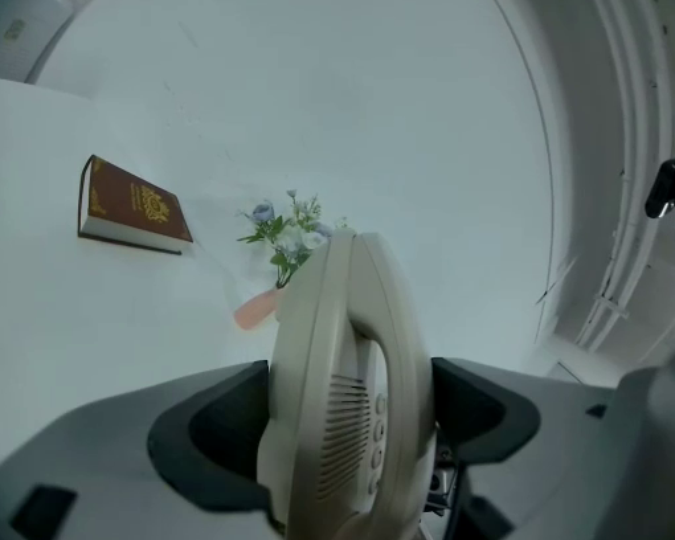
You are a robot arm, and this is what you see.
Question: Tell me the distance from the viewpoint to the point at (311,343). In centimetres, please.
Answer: 9.5 cm

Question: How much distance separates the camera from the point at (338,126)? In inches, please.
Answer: 16.9 in

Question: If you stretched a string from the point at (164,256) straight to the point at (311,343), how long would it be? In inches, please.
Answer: 16.4 in

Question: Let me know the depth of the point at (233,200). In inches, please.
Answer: 17.6 in

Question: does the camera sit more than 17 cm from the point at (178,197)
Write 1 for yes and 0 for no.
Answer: 1

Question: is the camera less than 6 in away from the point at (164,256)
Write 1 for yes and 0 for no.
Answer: 0

